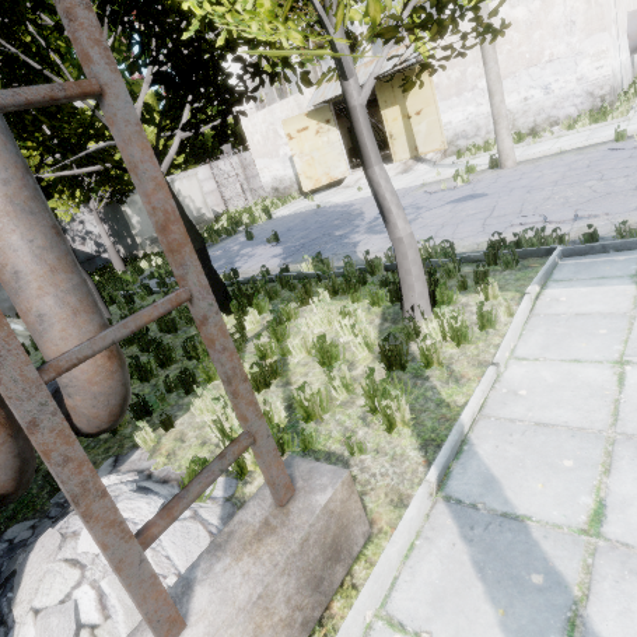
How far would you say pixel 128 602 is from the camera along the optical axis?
3.20 m

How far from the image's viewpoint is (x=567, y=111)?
18319 millimetres

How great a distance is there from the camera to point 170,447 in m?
5.32

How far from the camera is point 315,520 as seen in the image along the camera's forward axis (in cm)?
287

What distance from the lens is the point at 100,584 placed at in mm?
3228

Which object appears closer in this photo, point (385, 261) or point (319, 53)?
point (319, 53)

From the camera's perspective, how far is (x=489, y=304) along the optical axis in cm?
618

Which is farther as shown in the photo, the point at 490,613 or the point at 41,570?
the point at 41,570

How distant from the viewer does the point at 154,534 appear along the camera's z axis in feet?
7.46

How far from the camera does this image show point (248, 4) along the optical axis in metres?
4.46

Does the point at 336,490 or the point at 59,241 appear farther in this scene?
the point at 59,241

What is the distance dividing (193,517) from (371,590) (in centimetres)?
173

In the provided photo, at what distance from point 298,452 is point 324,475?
1.35 m

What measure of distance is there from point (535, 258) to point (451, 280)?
1277 millimetres

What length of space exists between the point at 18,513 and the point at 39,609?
2356 millimetres

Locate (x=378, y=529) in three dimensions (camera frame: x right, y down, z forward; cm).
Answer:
(44, 156, 338)

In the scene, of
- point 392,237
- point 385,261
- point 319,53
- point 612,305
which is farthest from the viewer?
point 385,261

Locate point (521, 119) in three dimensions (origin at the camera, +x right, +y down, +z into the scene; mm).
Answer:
(8540, -8432, 19299)

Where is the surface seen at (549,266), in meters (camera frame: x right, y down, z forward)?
(3.18, -0.73, 6.39)

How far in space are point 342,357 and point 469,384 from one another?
1.86 meters

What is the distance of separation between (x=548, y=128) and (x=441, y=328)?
1568 cm

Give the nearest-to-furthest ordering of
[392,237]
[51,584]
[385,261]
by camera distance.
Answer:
[51,584] < [392,237] < [385,261]

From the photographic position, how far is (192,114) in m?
8.45
